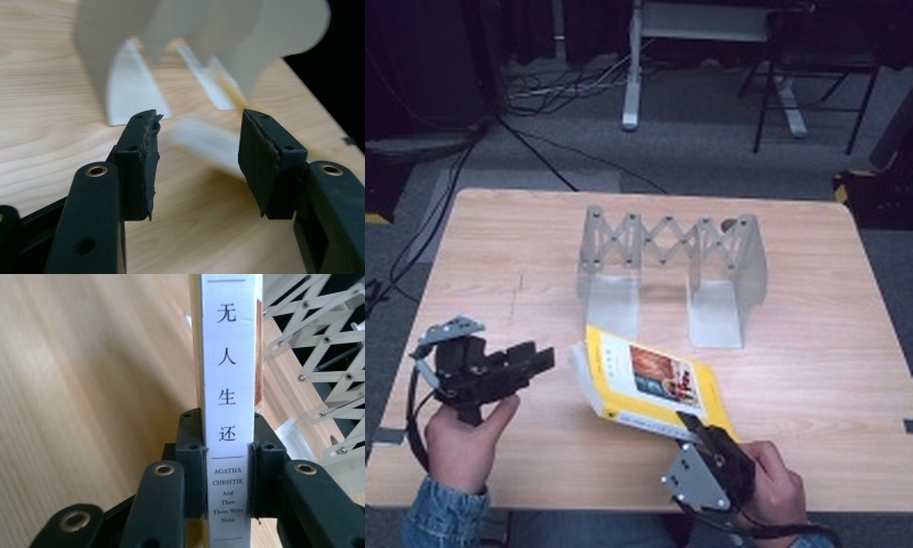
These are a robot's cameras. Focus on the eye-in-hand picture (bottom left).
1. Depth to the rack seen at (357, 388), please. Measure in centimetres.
Approximately 31 cm.
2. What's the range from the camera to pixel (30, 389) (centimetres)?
It's about 14 cm away.
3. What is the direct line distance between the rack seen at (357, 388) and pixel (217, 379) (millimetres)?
Estimated: 318 mm.
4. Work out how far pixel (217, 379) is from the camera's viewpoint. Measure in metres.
I'd estimate 0.07 m.
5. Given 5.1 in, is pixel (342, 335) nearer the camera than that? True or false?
false
